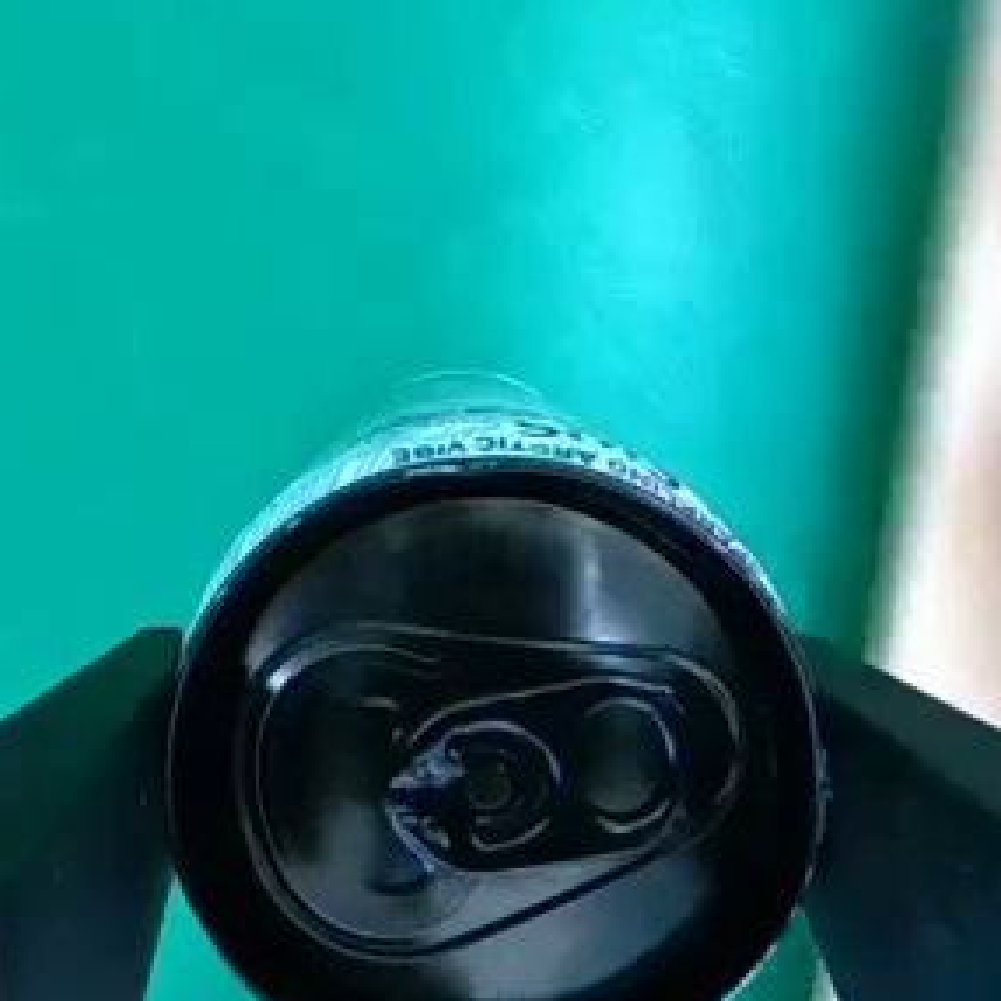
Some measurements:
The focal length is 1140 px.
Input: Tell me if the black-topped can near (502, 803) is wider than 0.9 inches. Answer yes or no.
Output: yes
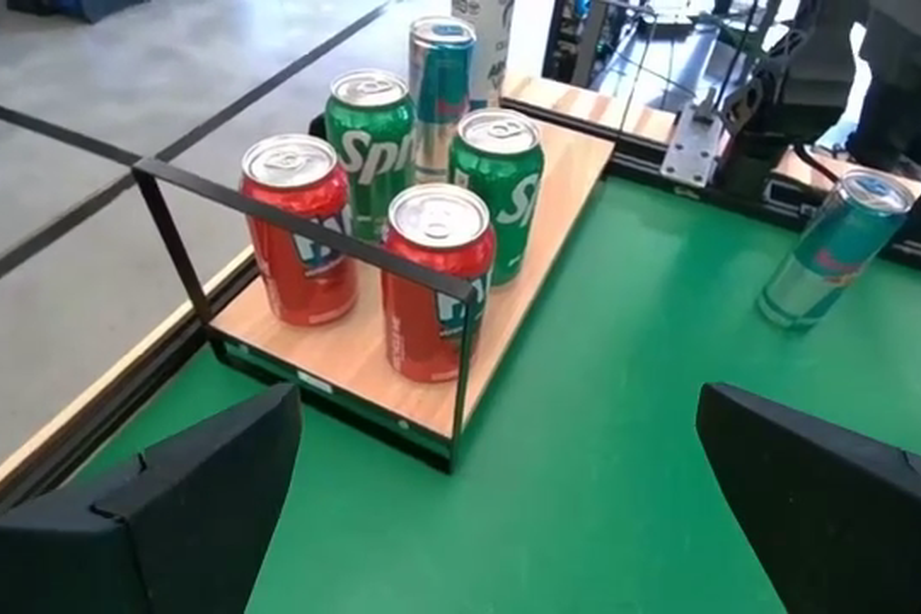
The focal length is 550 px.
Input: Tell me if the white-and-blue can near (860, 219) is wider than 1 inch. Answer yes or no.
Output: yes
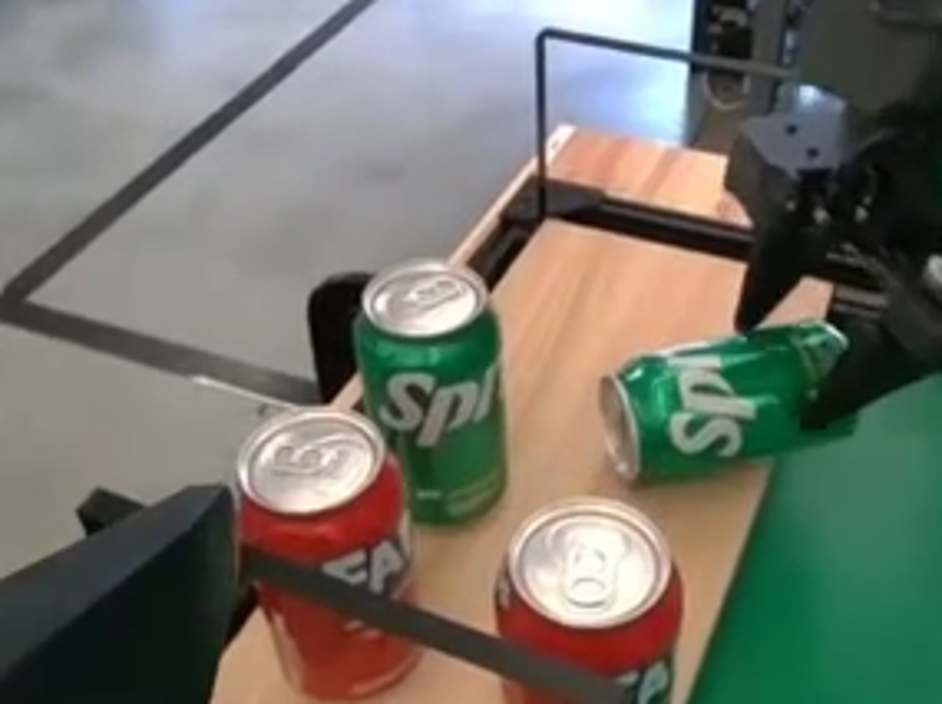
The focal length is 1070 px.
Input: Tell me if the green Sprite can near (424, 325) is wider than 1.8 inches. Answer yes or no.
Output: yes
